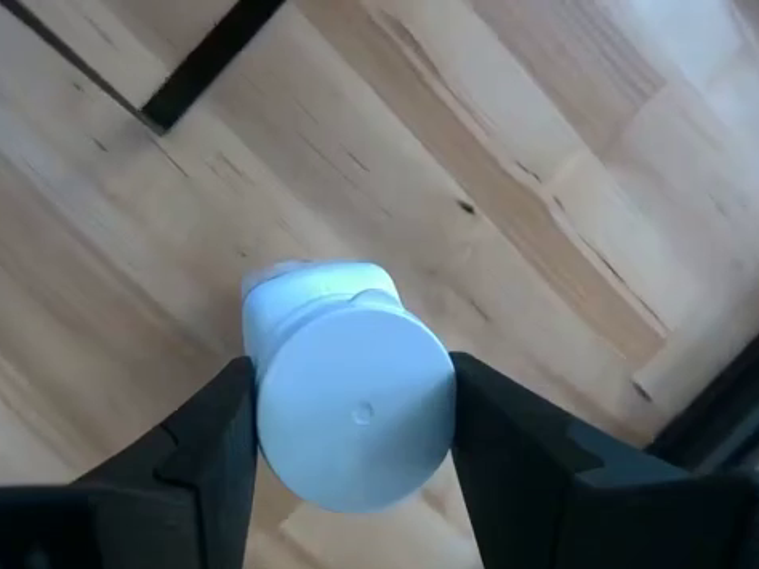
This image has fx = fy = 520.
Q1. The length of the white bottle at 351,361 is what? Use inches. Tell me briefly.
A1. Lengthwise, the white bottle at 351,361 comes in at around 2 in.

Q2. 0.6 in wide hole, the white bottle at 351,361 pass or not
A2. No.

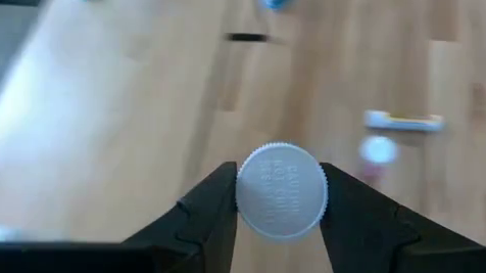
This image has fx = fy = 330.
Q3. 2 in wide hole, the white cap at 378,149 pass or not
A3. Yes.

